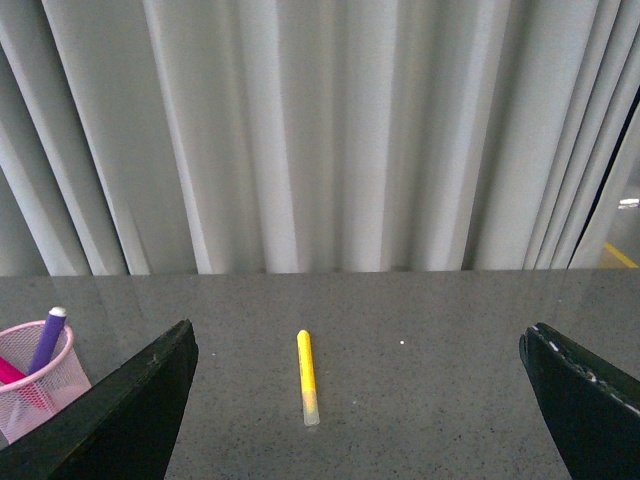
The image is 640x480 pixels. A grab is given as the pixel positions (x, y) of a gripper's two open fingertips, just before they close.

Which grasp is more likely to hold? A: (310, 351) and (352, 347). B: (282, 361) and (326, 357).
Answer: B

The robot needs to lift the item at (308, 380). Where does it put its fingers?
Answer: [[290, 374], [323, 371]]

